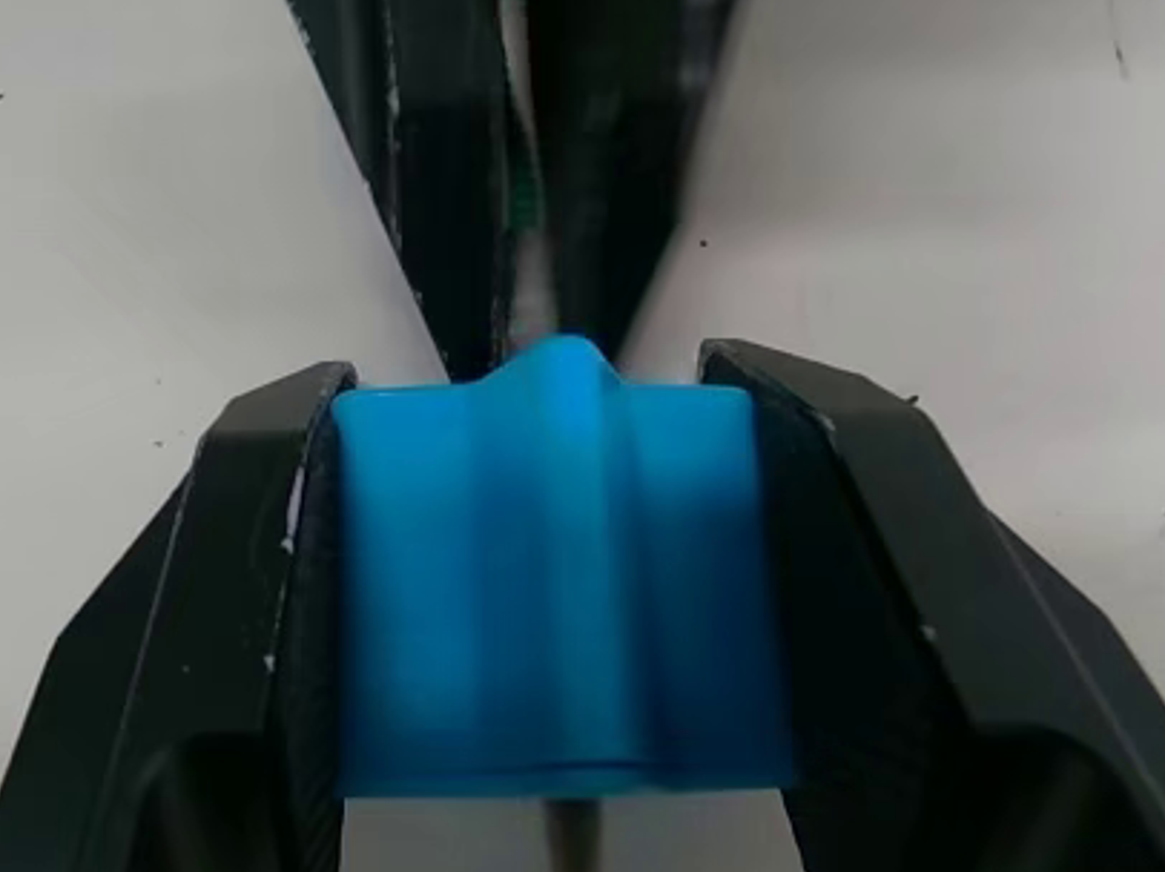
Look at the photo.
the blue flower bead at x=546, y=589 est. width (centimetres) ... 2.9
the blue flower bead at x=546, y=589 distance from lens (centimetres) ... 7.3
